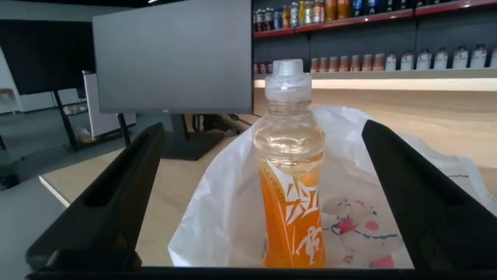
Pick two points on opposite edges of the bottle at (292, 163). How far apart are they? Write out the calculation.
Physical span ≈ 5.8 cm
Edge pixels: (257, 164), (322, 163)
Span in the image = √((322 - 257)² + (164 - 163)²) = 65 px
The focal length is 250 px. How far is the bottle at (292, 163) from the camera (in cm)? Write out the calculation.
Distance from the camera = focal length · physical span / span in the image = 250 · 5.8 / 65 = 22.3 cm
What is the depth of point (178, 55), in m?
0.621
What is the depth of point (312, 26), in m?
1.788
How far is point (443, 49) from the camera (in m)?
1.554
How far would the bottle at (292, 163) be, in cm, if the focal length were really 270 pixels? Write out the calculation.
Distance from the camera = focal length · physical span / span in the image = 270 · 5.8 / 65 = 24.1 cm
